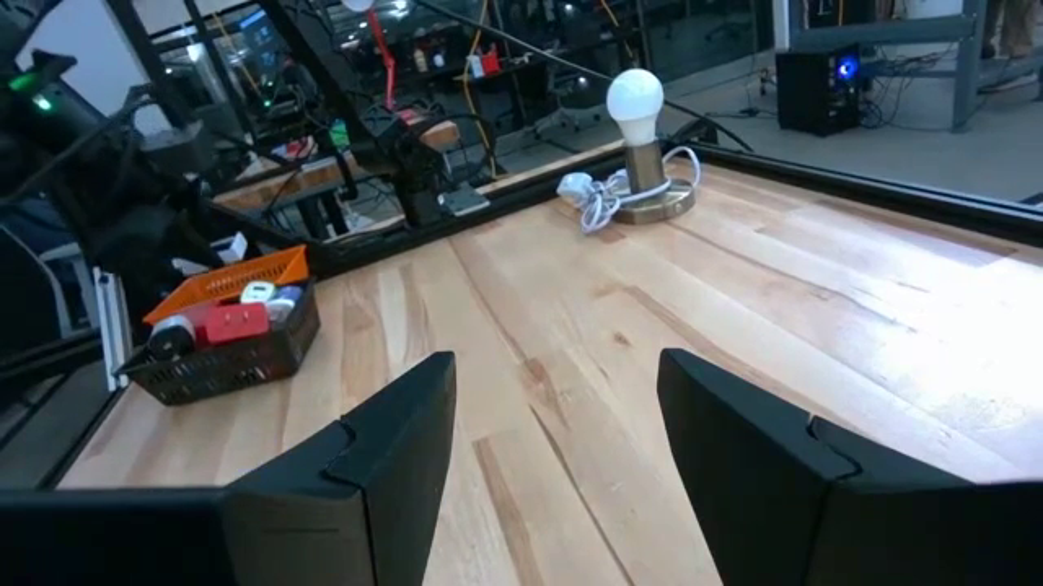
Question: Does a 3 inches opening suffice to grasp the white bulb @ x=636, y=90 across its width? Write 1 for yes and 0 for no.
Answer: 1

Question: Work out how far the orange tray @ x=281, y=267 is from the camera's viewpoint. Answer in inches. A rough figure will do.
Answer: Approx. 25 inches.

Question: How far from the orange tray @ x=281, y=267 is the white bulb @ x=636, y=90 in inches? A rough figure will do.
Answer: Approx. 18 inches.

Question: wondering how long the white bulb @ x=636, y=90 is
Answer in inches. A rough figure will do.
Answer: Approx. 3 inches.

